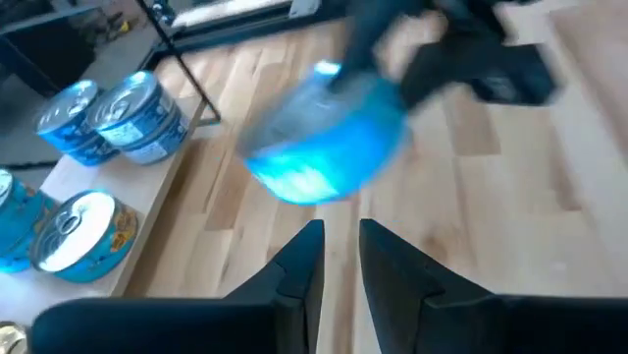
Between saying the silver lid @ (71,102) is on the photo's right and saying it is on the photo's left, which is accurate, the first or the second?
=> the second
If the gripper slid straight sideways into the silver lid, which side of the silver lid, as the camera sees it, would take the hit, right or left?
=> right
